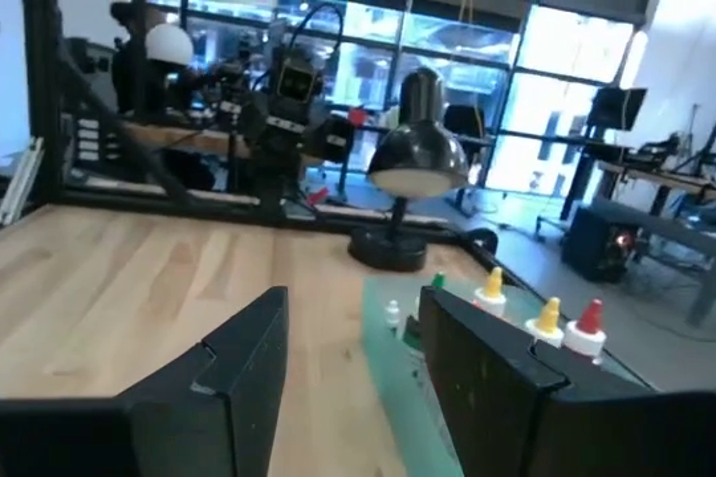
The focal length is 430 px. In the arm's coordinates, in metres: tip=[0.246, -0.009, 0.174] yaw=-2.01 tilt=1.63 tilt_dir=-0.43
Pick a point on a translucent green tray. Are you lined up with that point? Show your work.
Translucent green tray: at (397, 369)
Going straight down, the gripper lands: below the picture
Error right in the picture ~ 0.063 m
Error up in the picture ~ 0.199 m
Picture right, in the arm's axes = (cos(yaw), sin(yaw)) = (cos(-2.01), sin(-2.01)) = (-0.425, -0.905)
Picture up, in the arm's axes = (-sin(yaw), cos(yaw)) = (0.905, -0.425)
Move = error right * picture right + error up * picture up = 0.063 * (-0.425, -0.905) + 0.199 * (0.905, -0.425) = (0.153, -0.142) m
Target = tip + move = (0.246, -0.009) + (0.153, -0.142) = (0.399, -0.151) m
Distance to move = sqrt(0.153**2 + (-0.142)**2) = 0.209 m
Lined up (within 0.02 m)? 0.209 >= 0.02, so no
